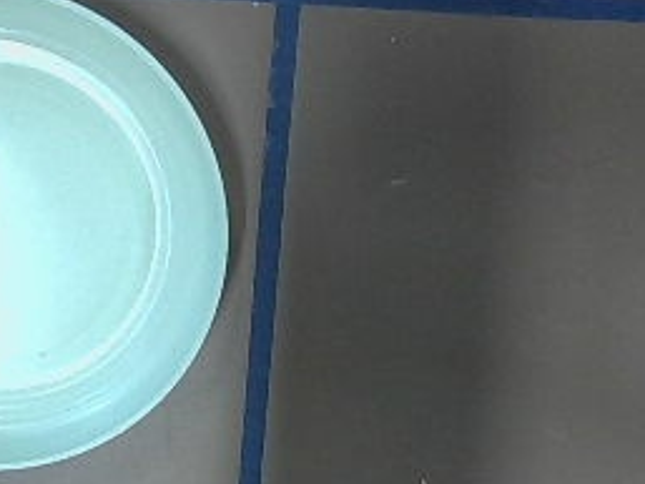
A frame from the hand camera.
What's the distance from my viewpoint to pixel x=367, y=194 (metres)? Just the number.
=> 0.493
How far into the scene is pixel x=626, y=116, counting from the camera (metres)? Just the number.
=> 0.500
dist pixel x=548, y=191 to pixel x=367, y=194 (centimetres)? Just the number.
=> 7.5
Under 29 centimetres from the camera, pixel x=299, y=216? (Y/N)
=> N
